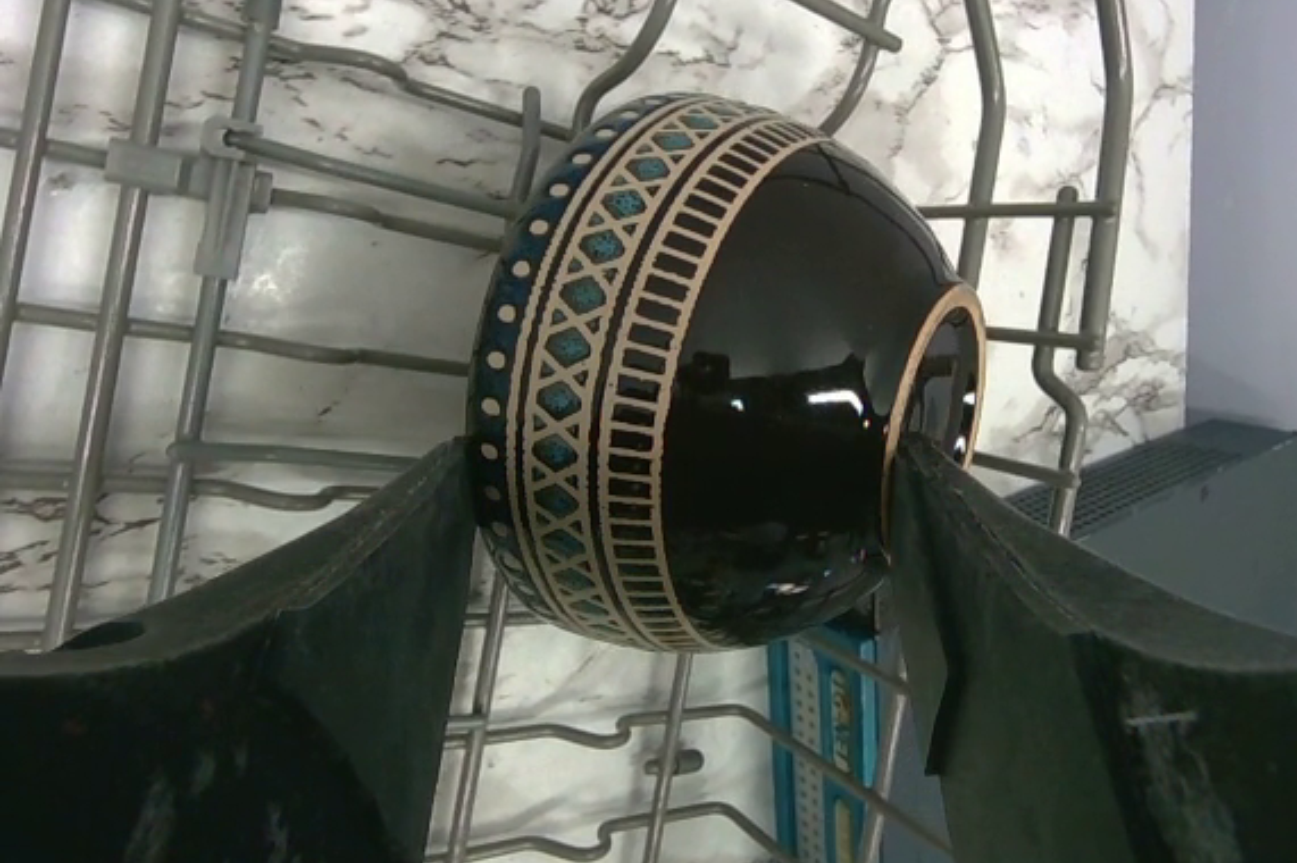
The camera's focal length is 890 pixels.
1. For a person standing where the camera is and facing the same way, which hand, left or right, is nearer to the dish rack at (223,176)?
left
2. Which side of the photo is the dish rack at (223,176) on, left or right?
left
